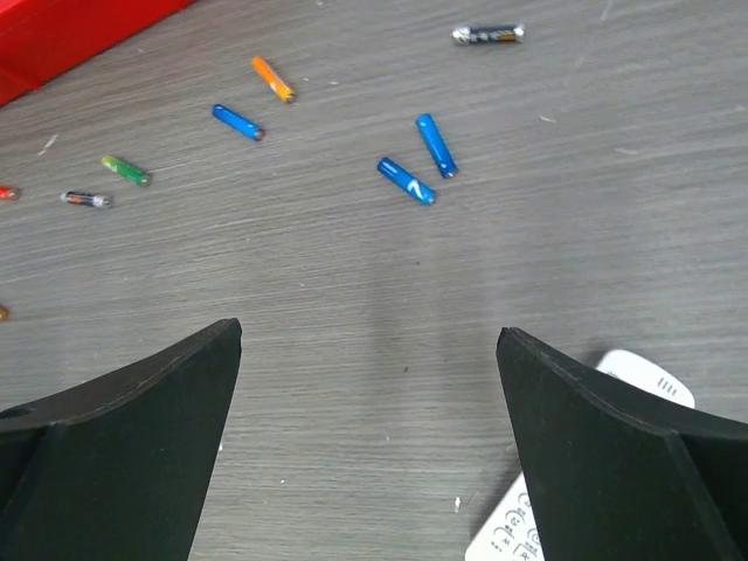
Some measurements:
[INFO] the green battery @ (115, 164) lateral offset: Left by 8 in
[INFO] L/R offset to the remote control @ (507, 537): Right by 3 in
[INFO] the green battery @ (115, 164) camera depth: 14 in
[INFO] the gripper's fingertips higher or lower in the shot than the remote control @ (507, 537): Higher
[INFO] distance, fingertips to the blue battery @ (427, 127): 7 in
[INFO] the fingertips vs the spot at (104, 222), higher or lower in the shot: Lower
